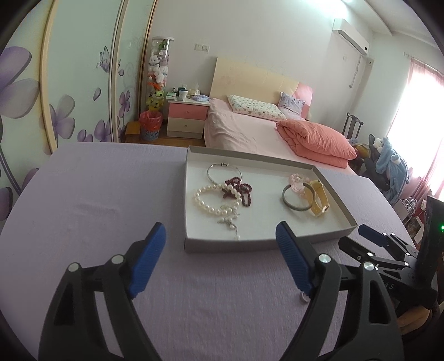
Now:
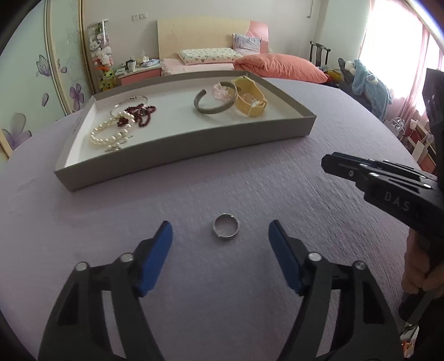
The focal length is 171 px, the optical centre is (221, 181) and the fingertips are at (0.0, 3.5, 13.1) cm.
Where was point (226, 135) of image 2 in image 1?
[312, 238]
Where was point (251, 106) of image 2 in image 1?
[321, 211]
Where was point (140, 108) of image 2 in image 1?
[239, 183]
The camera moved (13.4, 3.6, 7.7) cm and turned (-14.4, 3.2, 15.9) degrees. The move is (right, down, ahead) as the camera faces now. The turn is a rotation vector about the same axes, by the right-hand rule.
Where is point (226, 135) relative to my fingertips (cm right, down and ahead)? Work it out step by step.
In image 1: (312, 238)
Lens distortion: too large to triangulate
Depth by eye ≈ 16.9 cm
Right of the camera = (x - centre x) * depth / focal length = (226 - 221) * 16.9 / 171 = 0.5 cm
Down from the camera = (y - centre y) * depth / focal length = (135 - 181) * 16.9 / 171 = -4.5 cm
Offset = (right, down, depth) - fingertips = (0.5, -4.5, 16.9) - (0.0, 3.5, 13.1) = (0.5, -8.0, 3.8) cm
Between the fingers? no
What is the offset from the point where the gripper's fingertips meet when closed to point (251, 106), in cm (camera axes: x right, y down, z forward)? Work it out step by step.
In image 1: (321, 211)
Lens distortion: too large to triangulate
Depth by eye ≈ 22.0 cm
Right of the camera ≈ 4.2 cm
Down from the camera ≈ -10.5 cm
Offset = (right, down, depth) - fingertips = (4.2, -10.5, 22.0) - (0.0, 3.5, 13.1) = (4.2, -14.0, 8.9) cm
Between the fingers? no
